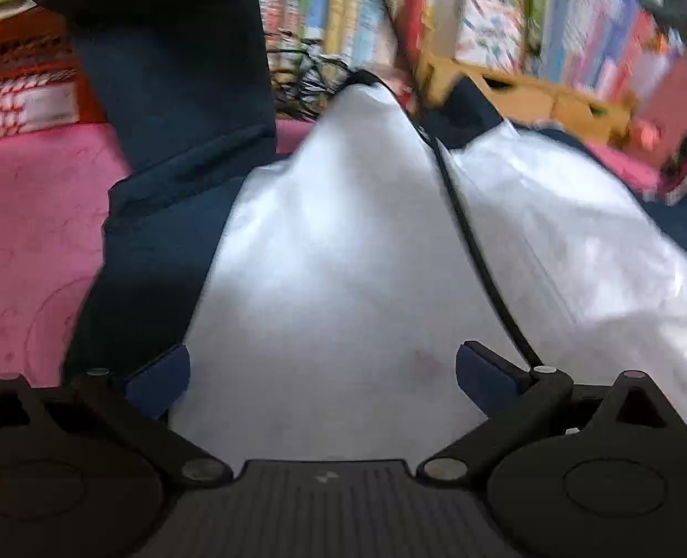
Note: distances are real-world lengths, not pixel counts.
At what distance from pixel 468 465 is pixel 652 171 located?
2.340ft

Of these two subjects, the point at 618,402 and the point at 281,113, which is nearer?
the point at 618,402

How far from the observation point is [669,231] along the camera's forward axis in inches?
13.87

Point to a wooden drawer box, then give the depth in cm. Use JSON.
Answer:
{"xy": [521, 84], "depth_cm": 50.5}

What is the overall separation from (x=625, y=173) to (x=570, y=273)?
412 millimetres

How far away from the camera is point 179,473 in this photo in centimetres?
6.0

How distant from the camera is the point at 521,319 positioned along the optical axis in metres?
0.206

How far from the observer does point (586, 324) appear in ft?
0.686

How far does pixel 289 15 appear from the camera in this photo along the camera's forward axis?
1.266 ft

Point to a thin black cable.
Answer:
(472, 244)

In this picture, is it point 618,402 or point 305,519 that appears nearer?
point 305,519

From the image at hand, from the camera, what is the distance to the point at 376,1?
412mm

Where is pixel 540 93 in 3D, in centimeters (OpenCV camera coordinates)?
(29.5, -26.7, 52.0)

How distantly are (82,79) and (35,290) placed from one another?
25.0 cm

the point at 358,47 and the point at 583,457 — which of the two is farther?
the point at 358,47

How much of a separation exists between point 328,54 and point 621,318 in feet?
1.349

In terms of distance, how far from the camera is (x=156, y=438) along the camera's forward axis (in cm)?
6.8

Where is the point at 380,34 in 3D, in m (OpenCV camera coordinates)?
(0.048, -0.293, 0.436)

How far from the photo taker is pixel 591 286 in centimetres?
24.0
